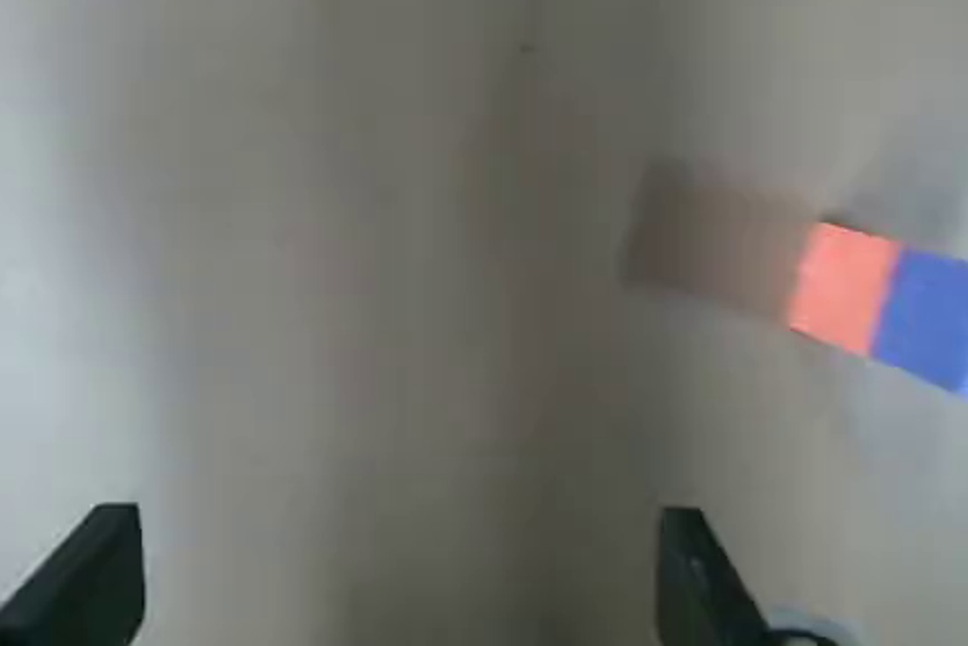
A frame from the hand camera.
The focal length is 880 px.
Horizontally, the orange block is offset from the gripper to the right.
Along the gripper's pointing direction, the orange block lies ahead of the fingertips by 32.5 centimeters.
